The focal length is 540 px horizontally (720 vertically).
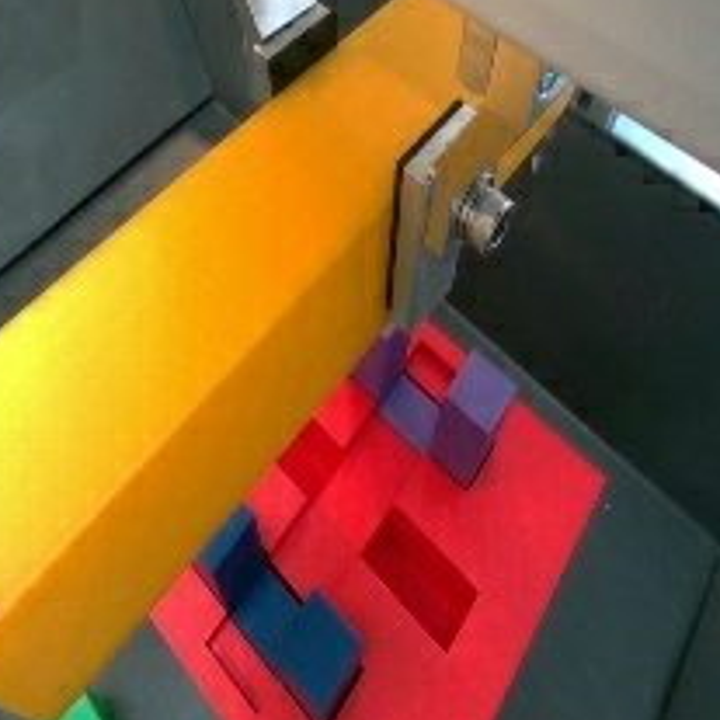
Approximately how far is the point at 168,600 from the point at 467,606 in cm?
17.9

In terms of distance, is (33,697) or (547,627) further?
(547,627)

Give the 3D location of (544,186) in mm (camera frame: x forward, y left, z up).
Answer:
(358, -119, 85)

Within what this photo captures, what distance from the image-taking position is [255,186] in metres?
0.110

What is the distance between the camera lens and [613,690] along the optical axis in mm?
354

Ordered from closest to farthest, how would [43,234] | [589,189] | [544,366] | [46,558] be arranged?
1. [46,558]
2. [589,189]
3. [544,366]
4. [43,234]

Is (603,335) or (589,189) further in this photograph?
(603,335)

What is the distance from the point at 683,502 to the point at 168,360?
0.418 metres

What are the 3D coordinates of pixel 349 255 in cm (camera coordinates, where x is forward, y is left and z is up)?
(10.7, 0.2, 1.5)

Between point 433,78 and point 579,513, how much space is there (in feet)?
0.892

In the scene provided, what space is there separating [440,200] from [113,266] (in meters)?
0.063

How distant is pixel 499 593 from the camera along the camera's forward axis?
318mm

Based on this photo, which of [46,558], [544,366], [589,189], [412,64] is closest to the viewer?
[46,558]

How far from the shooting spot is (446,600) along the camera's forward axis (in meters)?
0.357

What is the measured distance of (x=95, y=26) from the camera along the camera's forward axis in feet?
1.566

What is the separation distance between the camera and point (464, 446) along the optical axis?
320 mm

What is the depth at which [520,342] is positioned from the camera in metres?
0.437

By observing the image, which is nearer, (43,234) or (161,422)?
(161,422)

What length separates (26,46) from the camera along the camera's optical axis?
17.49 inches

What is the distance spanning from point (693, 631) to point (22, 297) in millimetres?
542

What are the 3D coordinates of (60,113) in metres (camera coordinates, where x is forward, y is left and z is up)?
(0.467, 0.268, 0.166)

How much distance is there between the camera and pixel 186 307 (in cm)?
9.5

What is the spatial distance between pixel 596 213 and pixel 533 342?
10.2 cm
